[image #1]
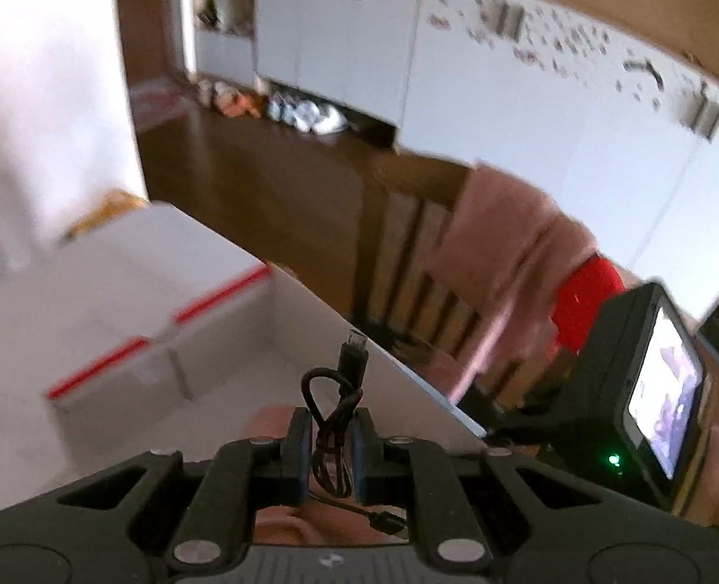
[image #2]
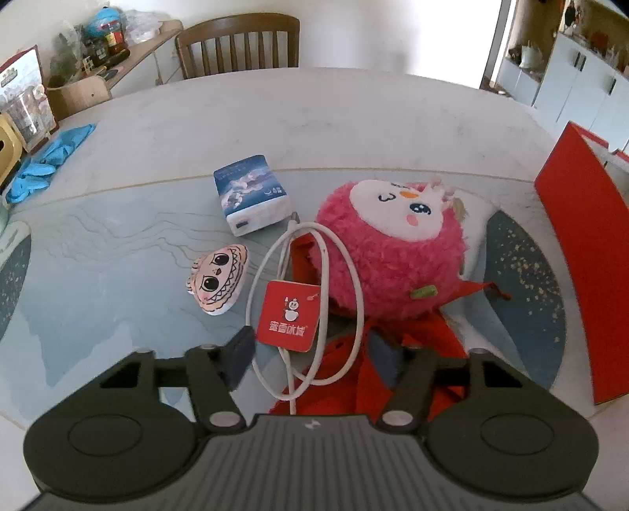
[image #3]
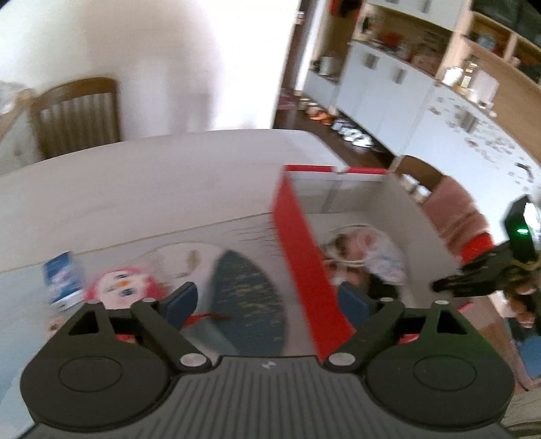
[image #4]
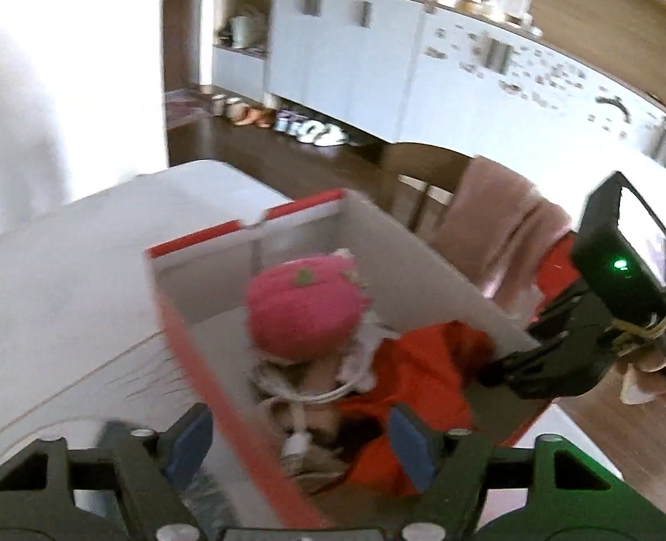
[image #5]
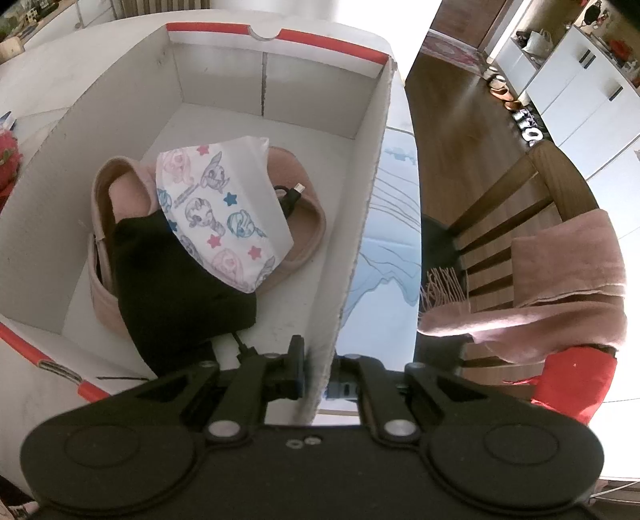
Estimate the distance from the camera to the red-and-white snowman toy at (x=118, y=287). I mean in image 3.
221 mm.

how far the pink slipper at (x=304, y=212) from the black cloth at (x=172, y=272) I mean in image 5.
99 mm.

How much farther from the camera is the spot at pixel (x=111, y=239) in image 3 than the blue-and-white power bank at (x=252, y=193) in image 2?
111 mm.

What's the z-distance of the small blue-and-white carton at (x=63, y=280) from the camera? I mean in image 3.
246 mm.

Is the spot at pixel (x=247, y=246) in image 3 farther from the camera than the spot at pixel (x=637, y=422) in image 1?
Yes.

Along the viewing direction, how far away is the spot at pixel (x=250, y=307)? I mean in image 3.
318 mm.

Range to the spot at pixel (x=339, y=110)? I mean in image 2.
359 mm.

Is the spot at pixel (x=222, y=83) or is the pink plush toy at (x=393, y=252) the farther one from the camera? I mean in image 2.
The spot at pixel (x=222, y=83).

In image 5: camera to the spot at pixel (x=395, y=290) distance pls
232 mm.

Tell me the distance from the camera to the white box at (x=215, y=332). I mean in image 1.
342 mm.

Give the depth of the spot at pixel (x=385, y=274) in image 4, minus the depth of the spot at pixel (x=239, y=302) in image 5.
225 mm.

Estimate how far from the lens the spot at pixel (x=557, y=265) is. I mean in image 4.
601 mm.

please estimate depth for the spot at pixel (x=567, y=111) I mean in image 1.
1469 mm.

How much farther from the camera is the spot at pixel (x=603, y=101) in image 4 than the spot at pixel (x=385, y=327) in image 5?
1109 mm.

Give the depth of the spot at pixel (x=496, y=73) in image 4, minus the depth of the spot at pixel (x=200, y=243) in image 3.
1213 mm.

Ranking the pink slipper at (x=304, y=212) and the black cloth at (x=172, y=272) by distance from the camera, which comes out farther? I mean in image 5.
The pink slipper.

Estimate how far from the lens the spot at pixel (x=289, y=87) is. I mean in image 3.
2881 mm.

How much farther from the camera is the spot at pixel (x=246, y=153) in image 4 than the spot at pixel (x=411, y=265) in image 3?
1867 mm.

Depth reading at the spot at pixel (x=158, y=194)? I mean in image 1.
1825 mm.

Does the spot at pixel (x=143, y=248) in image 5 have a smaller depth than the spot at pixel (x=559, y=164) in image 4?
Yes.

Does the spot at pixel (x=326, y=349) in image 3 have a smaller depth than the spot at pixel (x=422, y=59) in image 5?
Yes.

